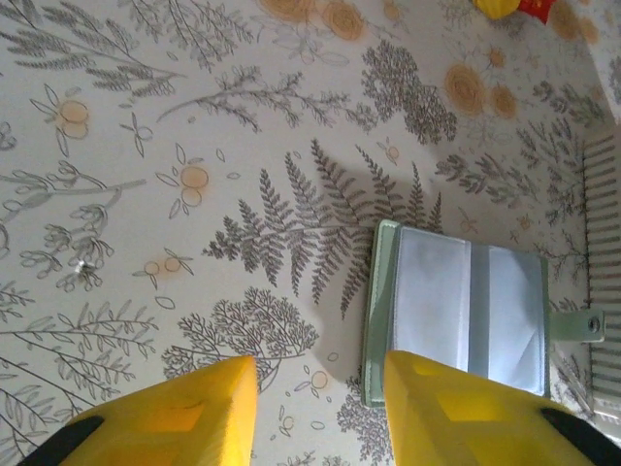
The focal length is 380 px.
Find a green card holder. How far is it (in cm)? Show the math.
Location: (378, 335)
Edges: (372, 407), (385, 221)
Apparent size = sqrt((385 - 372)**2 + (407 - 221)**2) = 186 px
Real size ~ 10.3 cm
Depth = focal length * real size / apparent size = 380 * 10.3 / 186 = 21.0 cm
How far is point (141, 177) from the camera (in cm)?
17.5
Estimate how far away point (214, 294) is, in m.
0.18
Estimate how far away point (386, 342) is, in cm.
21.1
